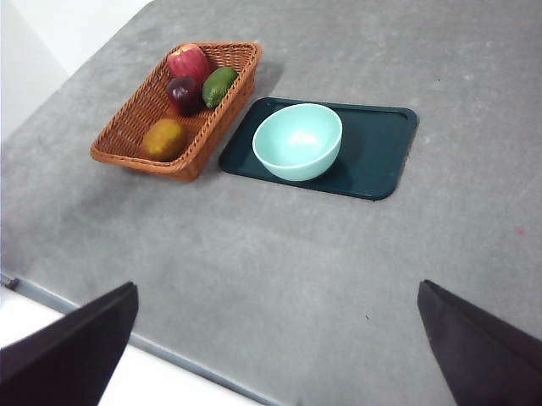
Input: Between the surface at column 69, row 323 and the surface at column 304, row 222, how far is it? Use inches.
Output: approx. 15.9 inches
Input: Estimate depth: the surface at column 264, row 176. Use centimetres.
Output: approx. 54.9 centimetres
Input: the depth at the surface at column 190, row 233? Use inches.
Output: approx. 20.6 inches
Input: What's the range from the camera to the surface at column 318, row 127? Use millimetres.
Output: approx. 542 millimetres
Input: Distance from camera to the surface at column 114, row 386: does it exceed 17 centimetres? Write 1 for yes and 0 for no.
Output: 1
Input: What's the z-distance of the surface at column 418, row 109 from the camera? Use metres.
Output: approx. 0.557 metres
